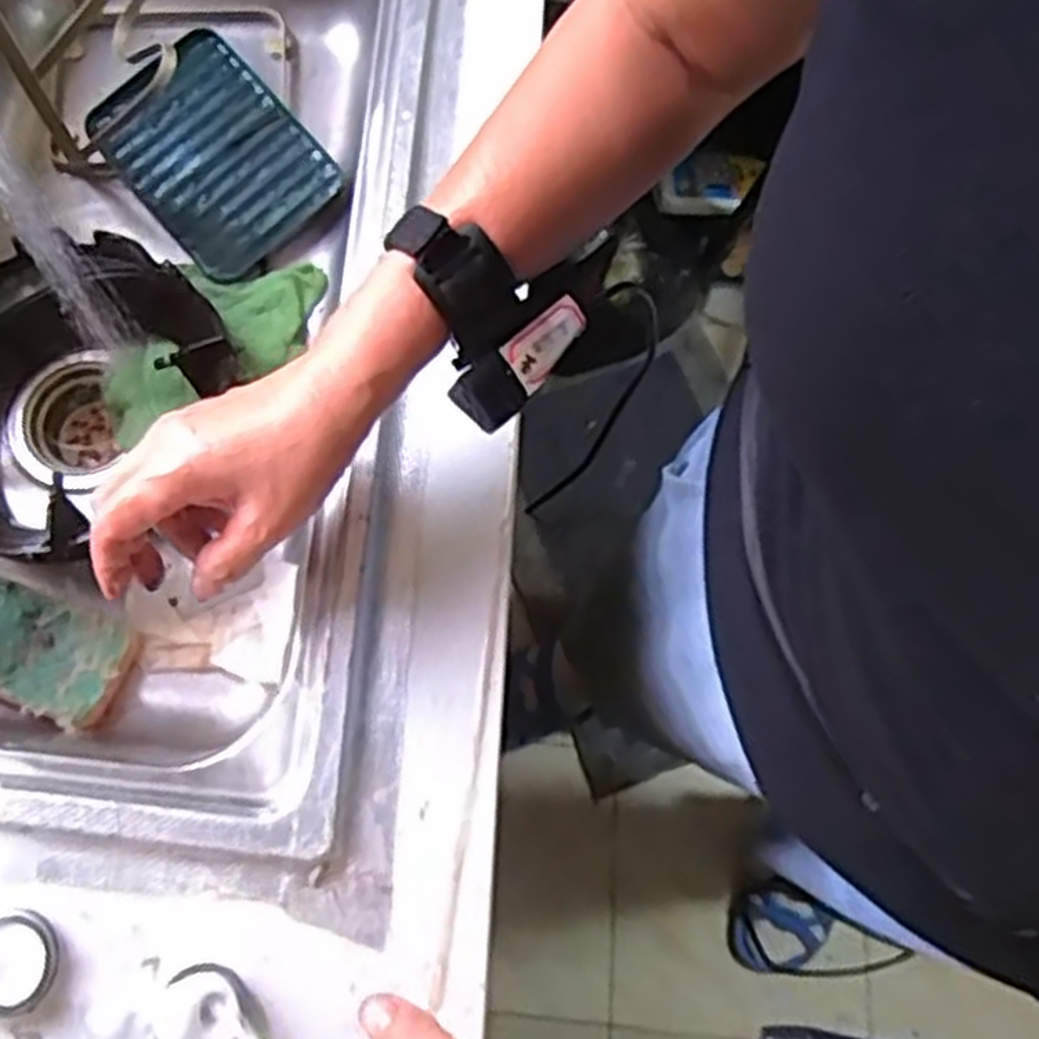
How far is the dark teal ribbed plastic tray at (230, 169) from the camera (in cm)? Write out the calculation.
Opposite edges: (137, 70), (292, 242)
Real size ≈ 17.9 cm
Size in the image = √((292 - 137)² + (242 - 70)²) = 232 px
Focal length ≈ 1020 px
Depth = focal length · real size / size in the image = 1020 · 17.9 / 232 = 78.7 cm
